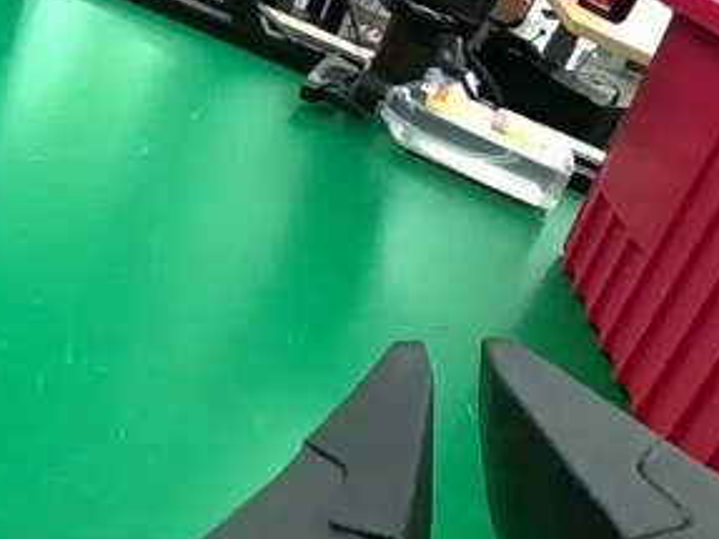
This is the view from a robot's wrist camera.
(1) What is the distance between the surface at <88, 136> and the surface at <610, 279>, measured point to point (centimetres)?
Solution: Best guess: 30.9 centimetres.
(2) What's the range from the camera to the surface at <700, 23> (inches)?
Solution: I'd say 17.6 inches.
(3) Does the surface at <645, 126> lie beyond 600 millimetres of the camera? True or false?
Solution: false
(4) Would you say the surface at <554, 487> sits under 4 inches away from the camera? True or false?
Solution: true
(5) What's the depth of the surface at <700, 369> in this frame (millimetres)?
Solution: The depth is 368 millimetres.
